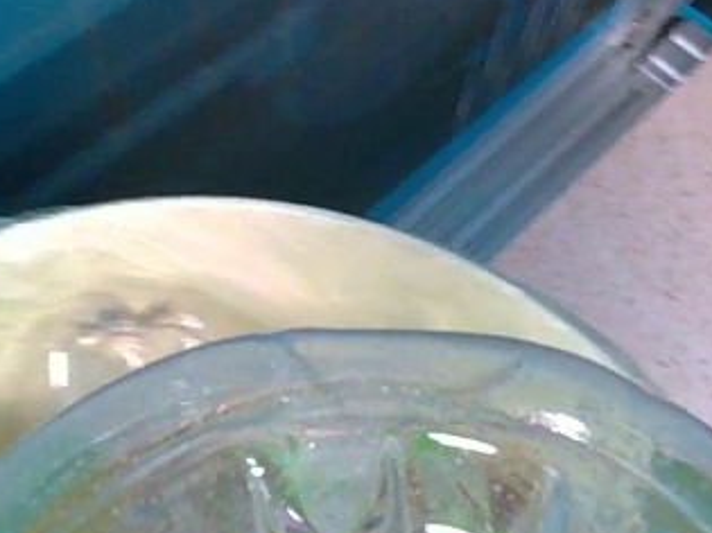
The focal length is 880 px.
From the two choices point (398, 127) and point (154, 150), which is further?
point (398, 127)

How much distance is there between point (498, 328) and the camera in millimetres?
223

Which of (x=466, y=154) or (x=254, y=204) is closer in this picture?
(x=254, y=204)

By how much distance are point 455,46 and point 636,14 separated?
0.855 feet

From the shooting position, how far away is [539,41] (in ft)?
1.878

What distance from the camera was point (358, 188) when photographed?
513mm

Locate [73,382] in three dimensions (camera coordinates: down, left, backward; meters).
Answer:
(0.034, 0.084, -0.269)

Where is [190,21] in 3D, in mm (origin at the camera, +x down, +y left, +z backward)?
(-78, 53, -274)

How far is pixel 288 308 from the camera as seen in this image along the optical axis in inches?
10.13

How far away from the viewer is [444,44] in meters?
0.449

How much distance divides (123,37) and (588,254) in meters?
0.371

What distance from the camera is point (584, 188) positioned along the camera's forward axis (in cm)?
57.0

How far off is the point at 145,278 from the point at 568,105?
0.452 m

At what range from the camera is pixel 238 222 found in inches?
8.79

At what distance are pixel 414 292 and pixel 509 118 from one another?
0.407m

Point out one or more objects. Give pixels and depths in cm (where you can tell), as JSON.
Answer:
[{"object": "bin", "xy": [206, 245], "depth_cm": 23.2}, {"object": "clear bottle", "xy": [385, 511]}]

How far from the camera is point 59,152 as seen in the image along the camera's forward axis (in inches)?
10.85

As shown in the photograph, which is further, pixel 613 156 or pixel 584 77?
pixel 584 77
